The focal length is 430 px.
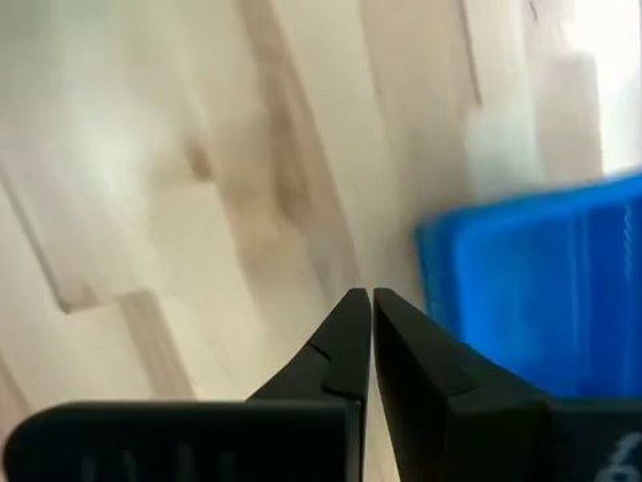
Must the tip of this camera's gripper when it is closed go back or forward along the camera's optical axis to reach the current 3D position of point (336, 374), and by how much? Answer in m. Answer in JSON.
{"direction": "back", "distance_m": 0.044}

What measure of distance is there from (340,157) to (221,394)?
149 millimetres

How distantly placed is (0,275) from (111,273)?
0.160ft

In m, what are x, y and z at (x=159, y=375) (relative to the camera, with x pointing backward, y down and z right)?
(-0.241, 0.073, -0.088)

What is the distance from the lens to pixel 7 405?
0.228 meters

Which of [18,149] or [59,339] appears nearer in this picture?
[18,149]

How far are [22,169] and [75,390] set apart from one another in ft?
0.379

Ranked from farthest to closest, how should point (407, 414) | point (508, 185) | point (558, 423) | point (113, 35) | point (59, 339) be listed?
1. point (508, 185)
2. point (59, 339)
3. point (113, 35)
4. point (407, 414)
5. point (558, 423)

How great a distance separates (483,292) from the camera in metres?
0.269

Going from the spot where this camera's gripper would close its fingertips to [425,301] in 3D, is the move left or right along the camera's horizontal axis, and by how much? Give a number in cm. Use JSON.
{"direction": "right", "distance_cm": 4.8}

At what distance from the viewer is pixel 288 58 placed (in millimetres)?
215

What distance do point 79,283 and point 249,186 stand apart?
97 millimetres

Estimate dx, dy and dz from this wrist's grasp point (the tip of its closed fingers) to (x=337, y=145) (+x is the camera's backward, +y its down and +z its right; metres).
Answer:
(-0.121, -0.069, -0.006)

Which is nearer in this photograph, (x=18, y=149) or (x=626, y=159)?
(x=18, y=149)

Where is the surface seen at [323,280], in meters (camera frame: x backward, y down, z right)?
(-0.246, 0.022, 0.001)

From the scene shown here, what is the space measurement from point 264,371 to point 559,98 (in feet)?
0.767

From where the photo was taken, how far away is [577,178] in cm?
26.2

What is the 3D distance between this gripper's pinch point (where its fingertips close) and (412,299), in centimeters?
15.7

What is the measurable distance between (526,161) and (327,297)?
14.2cm

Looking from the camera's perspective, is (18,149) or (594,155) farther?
(594,155)

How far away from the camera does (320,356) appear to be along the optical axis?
0.070 m

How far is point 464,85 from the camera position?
0.771 ft

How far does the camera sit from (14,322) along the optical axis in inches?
8.61

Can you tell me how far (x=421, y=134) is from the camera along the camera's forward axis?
0.777ft

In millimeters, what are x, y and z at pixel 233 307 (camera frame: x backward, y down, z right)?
(-239, 36, -47)

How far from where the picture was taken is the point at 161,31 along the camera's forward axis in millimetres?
202

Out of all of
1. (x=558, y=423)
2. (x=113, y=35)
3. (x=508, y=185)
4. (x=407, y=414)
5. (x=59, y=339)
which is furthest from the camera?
(x=508, y=185)
